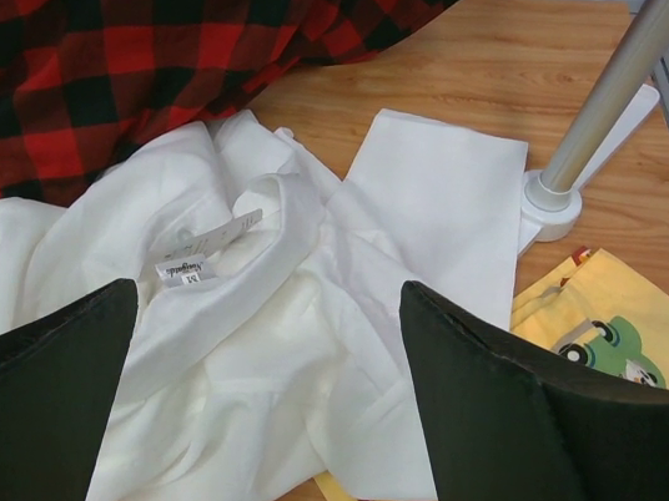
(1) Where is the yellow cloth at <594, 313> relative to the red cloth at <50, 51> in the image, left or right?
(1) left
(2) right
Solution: (2) right
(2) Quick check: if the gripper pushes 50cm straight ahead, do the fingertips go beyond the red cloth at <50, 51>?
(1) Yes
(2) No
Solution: (1) Yes
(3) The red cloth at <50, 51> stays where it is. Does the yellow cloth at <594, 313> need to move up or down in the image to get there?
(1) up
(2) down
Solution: (1) up
